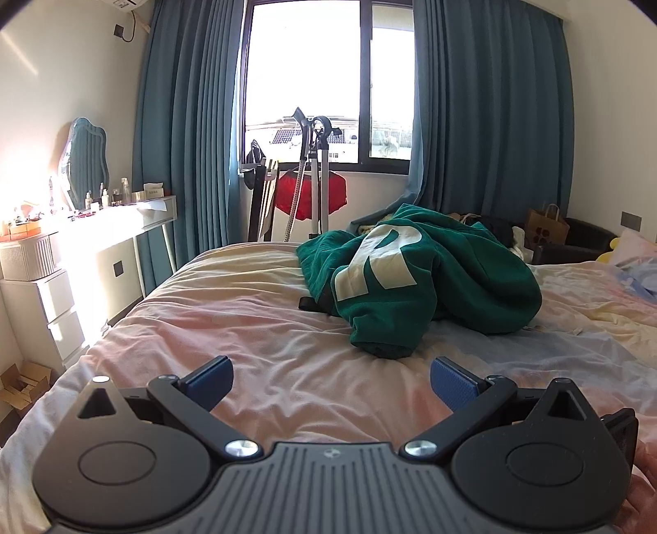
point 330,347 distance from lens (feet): 1
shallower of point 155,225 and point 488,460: point 488,460
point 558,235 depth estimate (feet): 5
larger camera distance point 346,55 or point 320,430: point 346,55
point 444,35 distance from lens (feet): 4
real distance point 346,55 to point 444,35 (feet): 2
